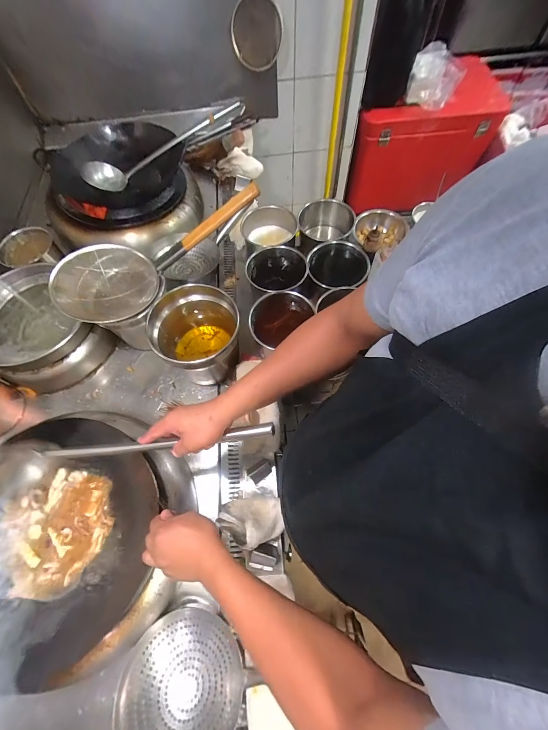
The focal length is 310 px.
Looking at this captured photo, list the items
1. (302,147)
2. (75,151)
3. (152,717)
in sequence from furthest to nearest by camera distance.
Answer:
(302,147), (75,151), (152,717)

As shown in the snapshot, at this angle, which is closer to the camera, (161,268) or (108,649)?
(108,649)

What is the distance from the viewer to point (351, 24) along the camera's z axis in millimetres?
874

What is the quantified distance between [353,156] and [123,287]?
4.523ft

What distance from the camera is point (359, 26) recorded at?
36.08 inches

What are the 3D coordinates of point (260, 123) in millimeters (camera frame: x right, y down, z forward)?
(-59, -1054, 1343)

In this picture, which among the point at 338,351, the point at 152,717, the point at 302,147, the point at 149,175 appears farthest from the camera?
the point at 302,147

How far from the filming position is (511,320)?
185 mm

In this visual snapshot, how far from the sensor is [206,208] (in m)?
1.213

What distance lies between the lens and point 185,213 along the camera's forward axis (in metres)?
1.121

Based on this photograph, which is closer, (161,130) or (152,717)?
(152,717)

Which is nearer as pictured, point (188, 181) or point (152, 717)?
point (152, 717)

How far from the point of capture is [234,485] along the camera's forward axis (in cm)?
81.2

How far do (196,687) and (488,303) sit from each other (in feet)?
2.853

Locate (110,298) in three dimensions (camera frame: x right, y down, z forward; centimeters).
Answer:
(-44.4, -18.1, 83.8)

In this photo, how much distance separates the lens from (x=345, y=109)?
53.86 inches

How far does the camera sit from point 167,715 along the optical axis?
0.598m

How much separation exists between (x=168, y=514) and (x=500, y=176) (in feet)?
1.983

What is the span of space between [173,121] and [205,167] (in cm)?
25.3

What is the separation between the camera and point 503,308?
18.8cm

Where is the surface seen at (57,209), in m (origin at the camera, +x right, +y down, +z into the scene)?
(-0.735, -0.529, 1.050)

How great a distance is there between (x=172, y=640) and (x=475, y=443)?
31.50 inches

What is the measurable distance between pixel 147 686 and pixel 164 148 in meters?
1.548
